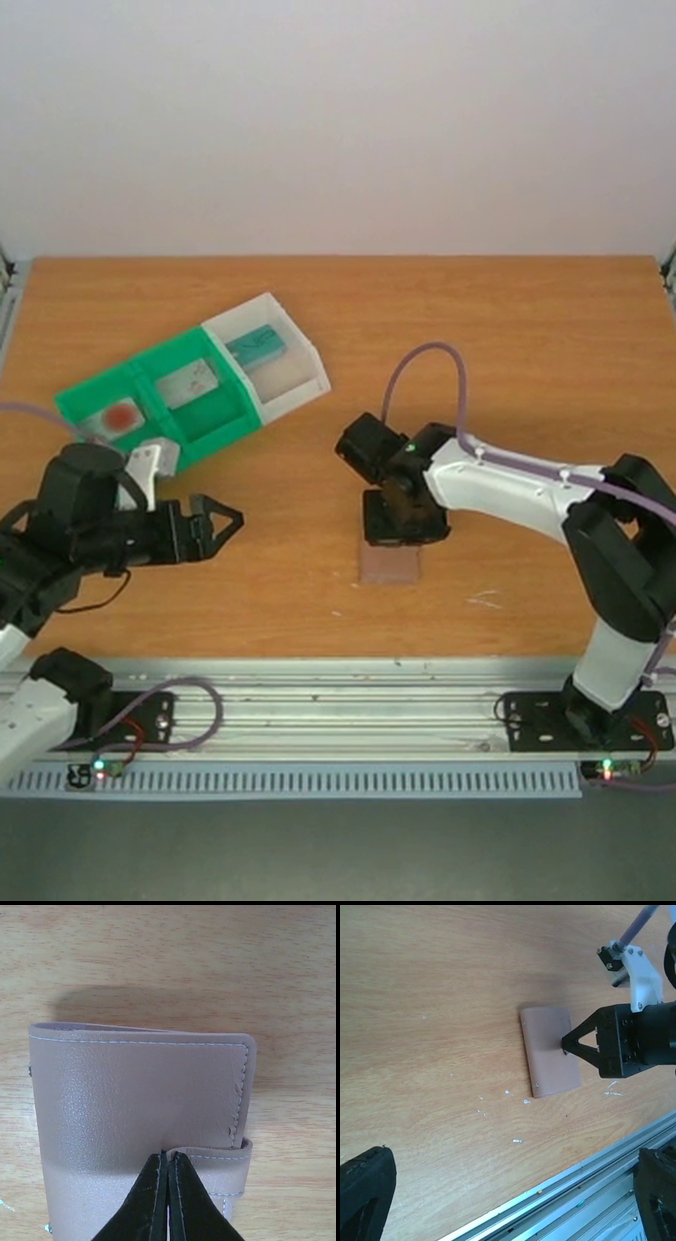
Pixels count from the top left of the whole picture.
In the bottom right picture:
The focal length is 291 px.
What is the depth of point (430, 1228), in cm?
25.2
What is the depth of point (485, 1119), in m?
0.300
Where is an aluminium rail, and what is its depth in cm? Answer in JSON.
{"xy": [589, 1182], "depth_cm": 38.5}
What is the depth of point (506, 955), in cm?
34.7
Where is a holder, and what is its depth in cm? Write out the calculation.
Pixel: (548, 1052)
Edges: (543, 1006), (558, 1093)
Size in the image = sqrt((558 - 543)^2 + (1093 - 1006)^2) = 88 px
Actual size: about 10.9 cm
Distance from the camera = focal length * actual size / size in the image = 291 * 10.9 / 88 = 36.0 cm
